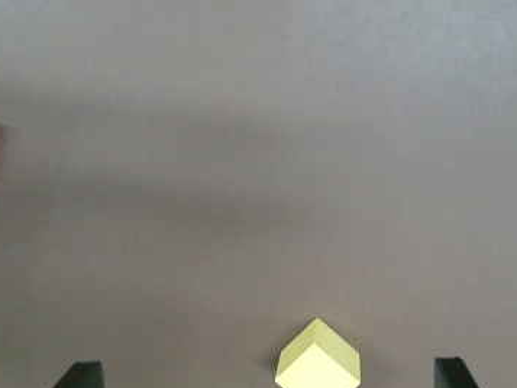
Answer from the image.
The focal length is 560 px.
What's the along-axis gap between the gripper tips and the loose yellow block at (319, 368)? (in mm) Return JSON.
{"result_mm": 374}

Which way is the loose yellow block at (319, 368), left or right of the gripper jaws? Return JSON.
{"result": "right"}

